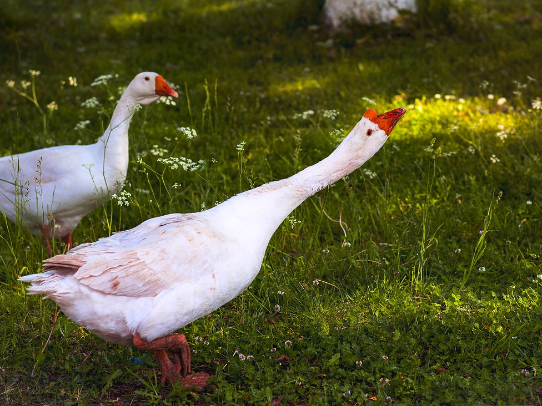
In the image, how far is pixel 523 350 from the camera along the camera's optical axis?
140 inches

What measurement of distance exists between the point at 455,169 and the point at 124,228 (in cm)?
310

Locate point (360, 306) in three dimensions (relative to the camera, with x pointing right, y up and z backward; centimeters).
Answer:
(60, -70, -404)

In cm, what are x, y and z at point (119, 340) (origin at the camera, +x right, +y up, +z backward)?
(-82, -75, -330)

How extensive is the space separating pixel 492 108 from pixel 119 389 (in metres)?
5.40

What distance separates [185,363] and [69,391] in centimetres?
65

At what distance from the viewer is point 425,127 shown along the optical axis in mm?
6628

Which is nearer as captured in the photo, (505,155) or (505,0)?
(505,155)

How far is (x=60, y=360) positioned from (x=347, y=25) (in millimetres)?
7456

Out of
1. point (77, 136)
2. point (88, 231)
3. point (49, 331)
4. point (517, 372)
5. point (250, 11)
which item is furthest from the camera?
point (250, 11)

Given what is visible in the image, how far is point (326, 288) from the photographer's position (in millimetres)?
4299

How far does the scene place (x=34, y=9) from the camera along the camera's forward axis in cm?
1168

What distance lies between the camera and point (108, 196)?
4.83 m

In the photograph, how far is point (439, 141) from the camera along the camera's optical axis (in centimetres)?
635

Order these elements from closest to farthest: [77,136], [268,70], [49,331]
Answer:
1. [49,331]
2. [77,136]
3. [268,70]

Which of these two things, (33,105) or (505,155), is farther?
(33,105)

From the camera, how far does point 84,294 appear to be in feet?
10.5

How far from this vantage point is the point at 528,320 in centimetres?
373

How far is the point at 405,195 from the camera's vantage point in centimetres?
545

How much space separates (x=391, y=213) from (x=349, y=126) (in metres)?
1.68

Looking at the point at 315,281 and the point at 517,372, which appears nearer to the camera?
the point at 517,372

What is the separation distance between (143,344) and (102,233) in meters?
2.22

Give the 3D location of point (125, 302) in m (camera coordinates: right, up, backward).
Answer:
(-0.76, -0.52, -3.21)
